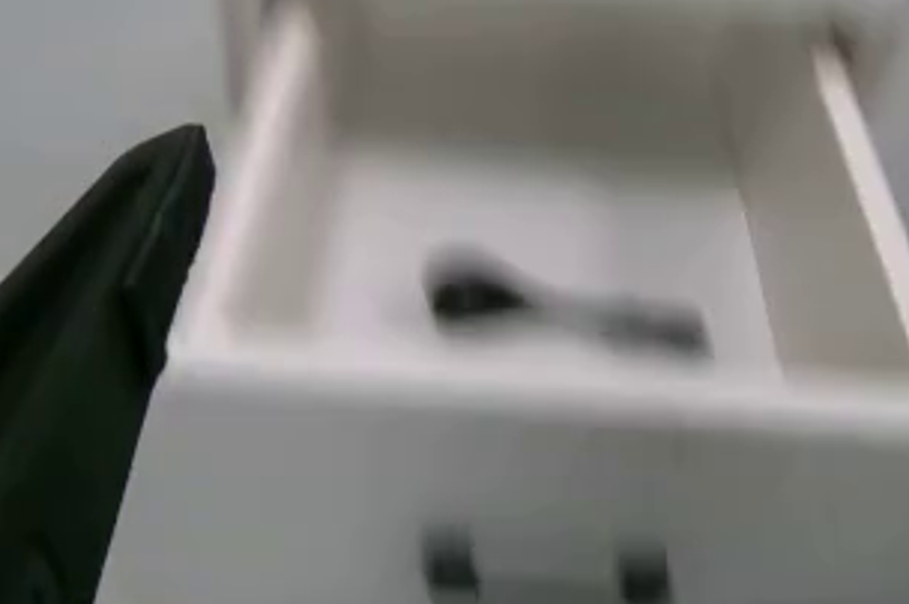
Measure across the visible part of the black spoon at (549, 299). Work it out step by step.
Real size: about 16.9 cm
Edges: (427, 286), (700, 316)
Size in pixels = sqrt((700 - 427)^2 + (316 - 286)^2) = 275 px
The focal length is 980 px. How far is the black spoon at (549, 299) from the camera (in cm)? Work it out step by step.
Distance = focal length * real size / size in pixels = 980 * 16.9 / 275 = 60.2 cm
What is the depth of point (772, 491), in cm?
37.6
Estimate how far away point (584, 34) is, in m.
0.756
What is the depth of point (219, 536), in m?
0.385
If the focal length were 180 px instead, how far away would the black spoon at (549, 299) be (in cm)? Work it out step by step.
Distance = focal length * real size / size in pixels = 180 * 16.9 / 275 = 11.1 cm
